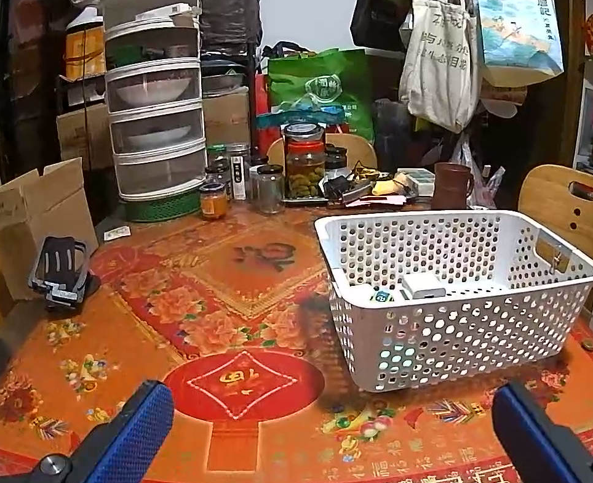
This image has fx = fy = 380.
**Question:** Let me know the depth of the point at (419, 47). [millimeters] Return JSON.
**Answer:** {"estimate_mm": 1122}

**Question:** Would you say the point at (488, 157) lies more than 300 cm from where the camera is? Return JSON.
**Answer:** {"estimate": false}

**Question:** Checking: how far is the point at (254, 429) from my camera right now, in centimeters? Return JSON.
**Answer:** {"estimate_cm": 37.5}

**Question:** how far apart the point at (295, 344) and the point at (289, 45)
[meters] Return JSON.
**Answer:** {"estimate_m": 1.717}

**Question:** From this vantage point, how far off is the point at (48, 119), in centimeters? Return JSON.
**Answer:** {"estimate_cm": 133.0}

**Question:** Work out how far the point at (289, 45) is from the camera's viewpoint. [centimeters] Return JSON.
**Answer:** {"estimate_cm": 177.8}

